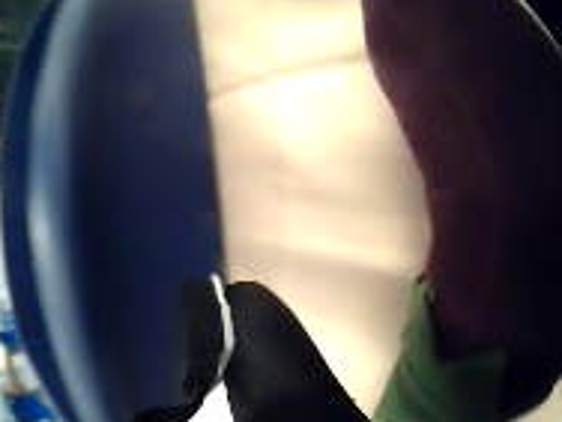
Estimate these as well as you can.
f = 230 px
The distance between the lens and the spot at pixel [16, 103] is 13.6 centimetres.
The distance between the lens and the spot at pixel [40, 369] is 9.1 centimetres.
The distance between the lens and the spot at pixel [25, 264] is 12.8 centimetres.
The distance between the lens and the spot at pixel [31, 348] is 10.6 centimetres.
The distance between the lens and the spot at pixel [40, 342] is 12.1 centimetres.
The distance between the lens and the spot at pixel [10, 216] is 12.3 centimetres.
